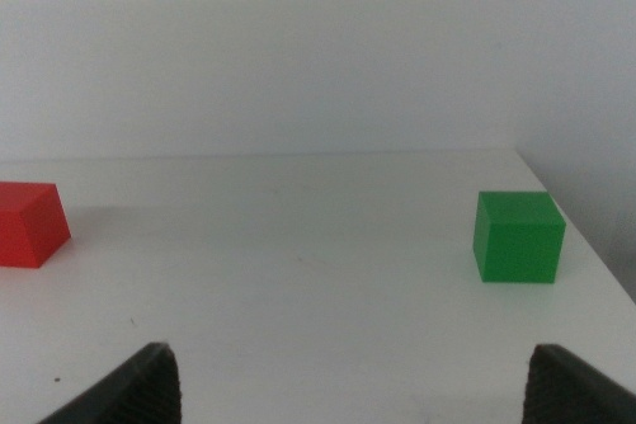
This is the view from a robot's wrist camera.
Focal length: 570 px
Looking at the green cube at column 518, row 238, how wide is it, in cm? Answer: 6.2 cm
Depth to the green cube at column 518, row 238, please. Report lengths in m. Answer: 0.399 m
